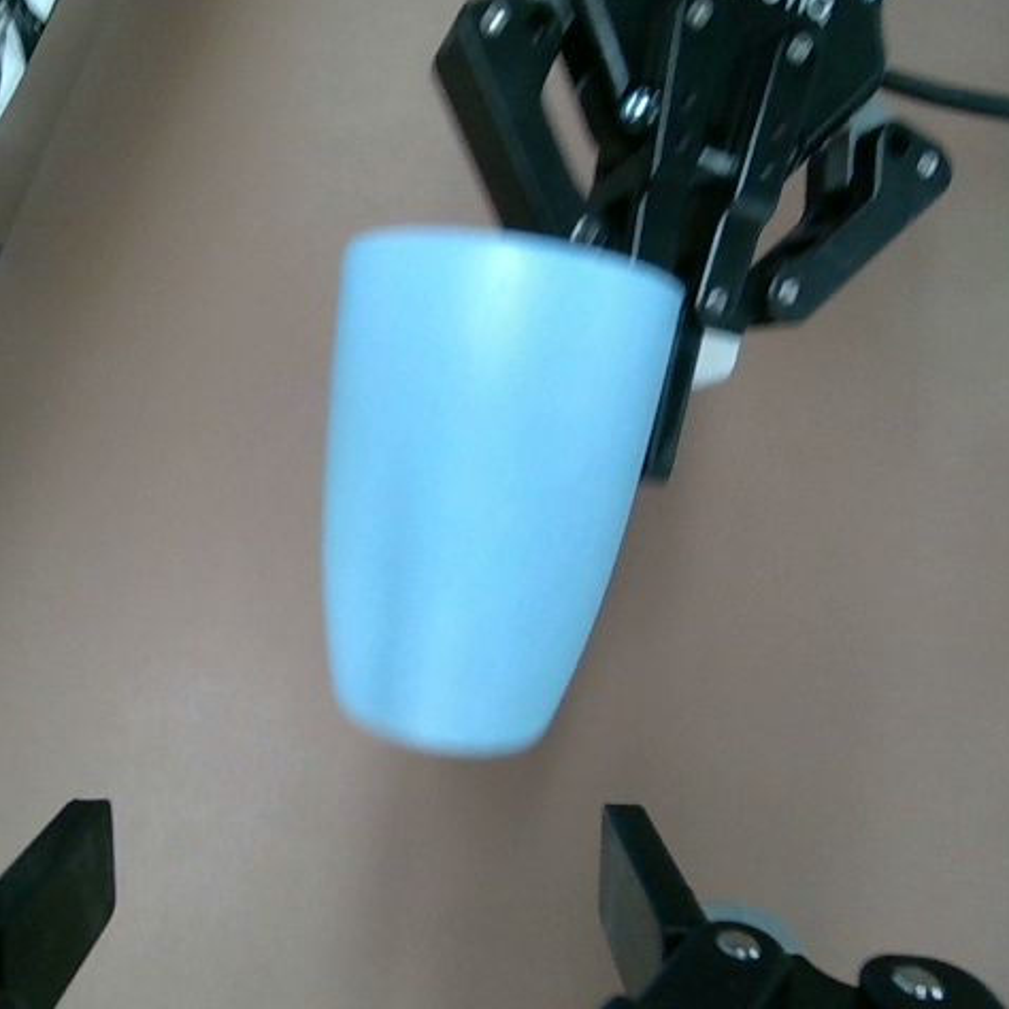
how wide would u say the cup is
roughly 0.078 m

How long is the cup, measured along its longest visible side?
roughly 0.128 m

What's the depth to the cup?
roughly 0.185 m

